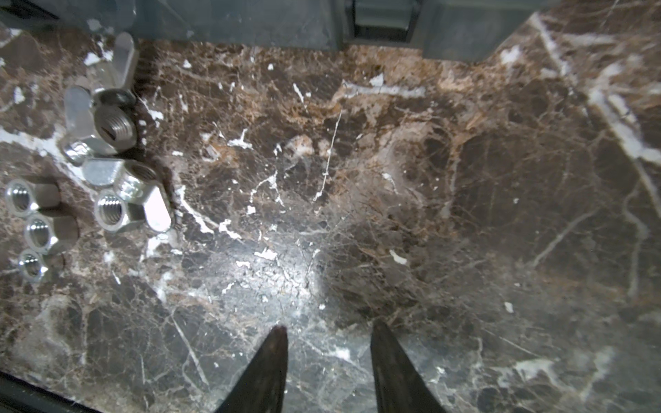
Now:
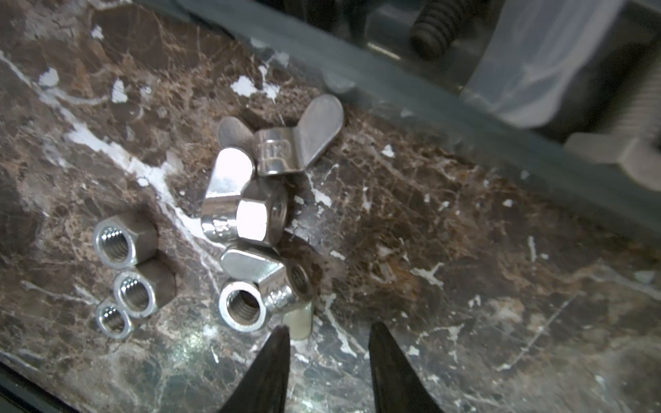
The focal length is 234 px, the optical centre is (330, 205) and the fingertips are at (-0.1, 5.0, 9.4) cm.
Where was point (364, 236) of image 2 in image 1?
[190, 131]
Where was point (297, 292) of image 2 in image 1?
[141, 178]
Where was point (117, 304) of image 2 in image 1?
[31, 249]
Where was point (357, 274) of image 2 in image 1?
[194, 162]
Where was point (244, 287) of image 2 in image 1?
[107, 192]
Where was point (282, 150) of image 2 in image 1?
[101, 76]
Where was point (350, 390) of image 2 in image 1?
[218, 266]
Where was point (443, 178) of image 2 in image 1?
[225, 67]
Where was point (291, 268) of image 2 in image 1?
[132, 163]
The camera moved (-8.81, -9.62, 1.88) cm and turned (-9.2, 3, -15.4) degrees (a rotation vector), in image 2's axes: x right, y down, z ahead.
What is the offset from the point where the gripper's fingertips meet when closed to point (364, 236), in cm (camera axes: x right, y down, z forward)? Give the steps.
Same point in image 1: (190, 131)
Lens distortion: small
With the camera's turn undone = (190, 131) rotated by (9.2, -3, 15.4) degrees = (194, 42)
Parallax in y = 42 - 236 = -194 px
Pixels from centre = 42 - 205 = -163 px
Depth = (focal length * move down - pixels from centre * move ahead) / parallax = (234 * (-9.62) - (-163) * 1.88) / (-194) = (-2251.08 - (-306.44)) / (-194) = -1944.64 / (-194) = 10.0 cm
Right of the camera = (x - centre x) * depth / focal length = (364 - 330) * 10.0 / 234 = 1.5 cm
Down from the camera = (y - centre y) * depth / focal length = (236 - 205) * 10.0 / 234 = 1.3 cm
From the fingertips = (right, down, depth) - fingertips = (1.5, 1.3, 10.0) - (-0.1, 5.0, 9.4) = (1.6, -3.7, 0.6) cm
Between the fingers? no
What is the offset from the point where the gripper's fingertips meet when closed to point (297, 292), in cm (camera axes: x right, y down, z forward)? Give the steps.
Same point in image 1: (141, 178)
Lens distortion: small
With the camera's turn undone = (141, 178) rotated by (9.2, -3, 15.4) degrees = (130, 80)
Parallax in y = 80 - 292 = -212 px
Pixels from centre = 80 - 205 = -125 px
Depth = (focal length * move down - pixels from centre * move ahead) / parallax = (234 * (-9.62) - (-125) * 1.88) / (-212) = (-2251.08 - (-235)) / (-212) = -2016.08 / (-212) = 9.5 cm
Right of the camera: about -1.3 cm
Down from the camera: about 3.3 cm
From the fingertips = (right, down, depth) - fingertips = (-1.3, 3.3, 9.5) - (-0.1, 5.0, 9.4) = (-1.2, -1.7, 0.1) cm
Between the fingers? maybe
